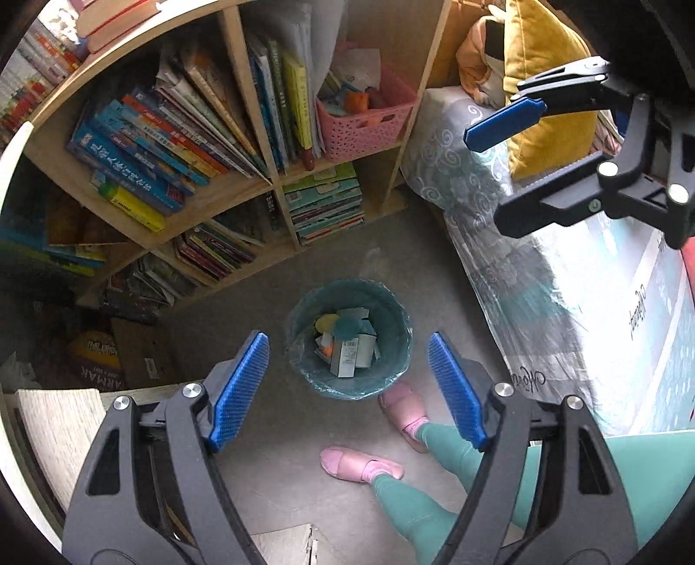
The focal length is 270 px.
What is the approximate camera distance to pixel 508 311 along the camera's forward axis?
56.8 cm

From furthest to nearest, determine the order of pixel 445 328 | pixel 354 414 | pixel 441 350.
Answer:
pixel 445 328 > pixel 354 414 > pixel 441 350

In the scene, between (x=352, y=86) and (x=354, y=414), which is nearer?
(x=352, y=86)

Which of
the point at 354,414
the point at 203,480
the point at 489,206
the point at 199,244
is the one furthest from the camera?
the point at 354,414

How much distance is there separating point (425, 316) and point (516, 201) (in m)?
0.767

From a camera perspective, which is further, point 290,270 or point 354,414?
point 290,270

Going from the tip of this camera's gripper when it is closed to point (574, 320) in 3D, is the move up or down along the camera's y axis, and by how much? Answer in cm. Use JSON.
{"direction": "down", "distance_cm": 6.2}

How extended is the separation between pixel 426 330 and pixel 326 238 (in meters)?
0.428

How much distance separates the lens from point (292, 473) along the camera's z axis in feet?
2.061

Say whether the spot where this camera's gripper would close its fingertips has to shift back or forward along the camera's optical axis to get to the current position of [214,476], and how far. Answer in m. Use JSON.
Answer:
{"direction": "back", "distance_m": 0.084}

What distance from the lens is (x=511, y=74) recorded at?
1.030ft

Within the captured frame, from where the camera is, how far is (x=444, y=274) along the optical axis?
0.847m

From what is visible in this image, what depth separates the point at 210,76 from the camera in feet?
0.792

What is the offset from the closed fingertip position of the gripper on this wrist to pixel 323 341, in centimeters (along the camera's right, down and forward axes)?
(-6.7, 15.2, 56.5)

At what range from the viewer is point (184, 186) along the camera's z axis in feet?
1.389

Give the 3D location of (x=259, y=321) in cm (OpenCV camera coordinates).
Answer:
(-26.7, 15.0, 76.7)

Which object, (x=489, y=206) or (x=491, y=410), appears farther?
(x=489, y=206)

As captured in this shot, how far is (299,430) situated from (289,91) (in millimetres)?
812

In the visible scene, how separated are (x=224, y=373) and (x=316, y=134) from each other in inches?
17.42

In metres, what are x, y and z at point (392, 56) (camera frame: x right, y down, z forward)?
(0.083, -0.409, 0.385)

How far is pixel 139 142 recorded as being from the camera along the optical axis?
11.18 inches

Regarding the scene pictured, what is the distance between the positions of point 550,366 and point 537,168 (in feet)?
1.437

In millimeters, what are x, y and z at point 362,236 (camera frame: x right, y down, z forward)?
(43, -115, 866)

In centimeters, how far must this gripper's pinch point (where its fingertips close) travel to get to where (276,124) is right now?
37.8

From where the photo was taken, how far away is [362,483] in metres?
0.632

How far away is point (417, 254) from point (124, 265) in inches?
32.55

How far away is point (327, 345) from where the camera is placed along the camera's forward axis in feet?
2.275
